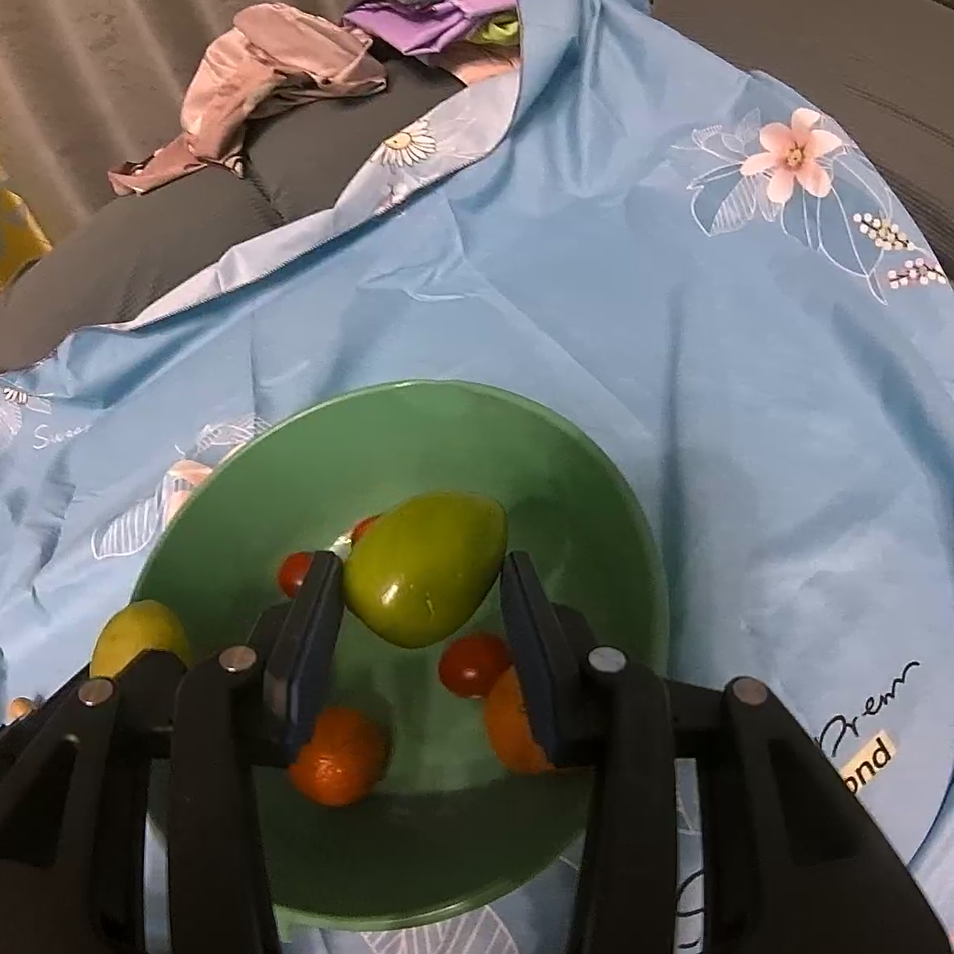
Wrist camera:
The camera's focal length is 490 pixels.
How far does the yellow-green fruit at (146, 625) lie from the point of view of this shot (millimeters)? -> About 121 mm
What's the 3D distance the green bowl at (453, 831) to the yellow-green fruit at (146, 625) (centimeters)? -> About 12.8 cm
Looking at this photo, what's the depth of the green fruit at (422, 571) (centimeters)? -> About 10.3 cm
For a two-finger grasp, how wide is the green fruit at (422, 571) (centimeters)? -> About 4.1 cm
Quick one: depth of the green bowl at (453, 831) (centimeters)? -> About 13.8 cm
